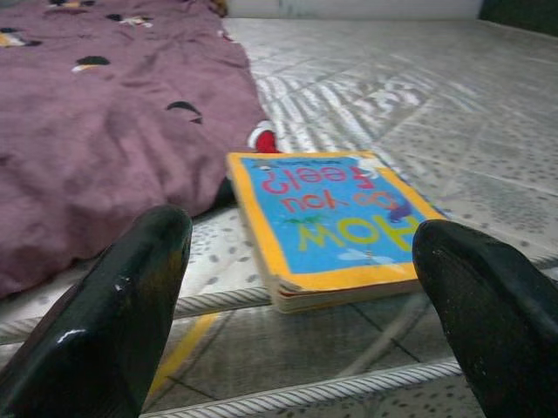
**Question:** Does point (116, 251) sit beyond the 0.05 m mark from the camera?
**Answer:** yes

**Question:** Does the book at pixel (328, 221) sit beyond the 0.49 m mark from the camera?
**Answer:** no

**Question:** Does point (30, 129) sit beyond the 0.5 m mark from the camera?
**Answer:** no

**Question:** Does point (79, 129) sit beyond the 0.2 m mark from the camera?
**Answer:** yes

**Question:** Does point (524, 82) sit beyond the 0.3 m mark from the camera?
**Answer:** yes

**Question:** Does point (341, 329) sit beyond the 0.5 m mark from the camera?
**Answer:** no

